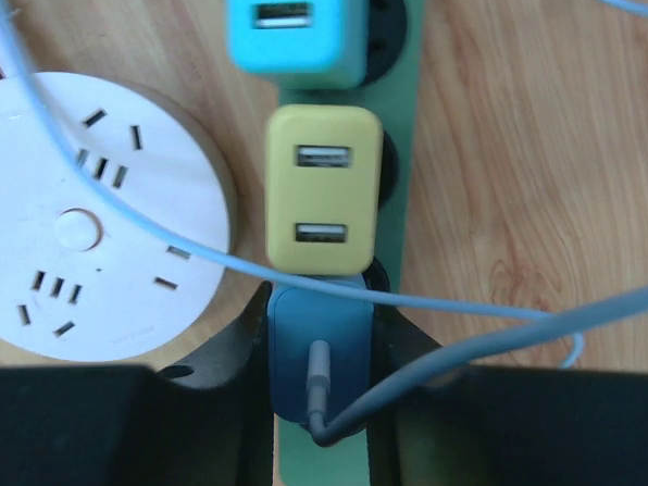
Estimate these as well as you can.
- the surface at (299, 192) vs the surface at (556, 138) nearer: the surface at (299, 192)
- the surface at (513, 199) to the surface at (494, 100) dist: 43 mm
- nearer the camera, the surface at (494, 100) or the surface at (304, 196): the surface at (304, 196)
